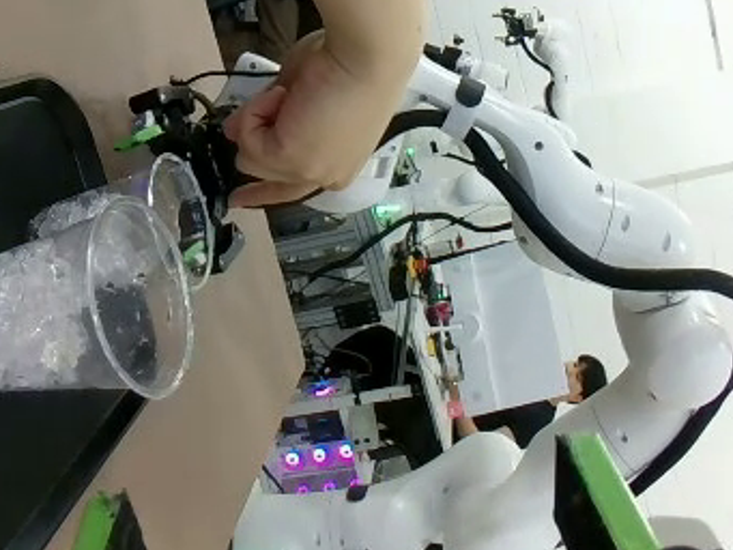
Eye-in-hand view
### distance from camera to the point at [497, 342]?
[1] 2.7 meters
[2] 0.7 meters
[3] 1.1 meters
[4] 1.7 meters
[1]

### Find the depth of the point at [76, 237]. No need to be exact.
0.3 meters

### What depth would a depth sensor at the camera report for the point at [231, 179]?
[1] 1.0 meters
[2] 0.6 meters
[2]

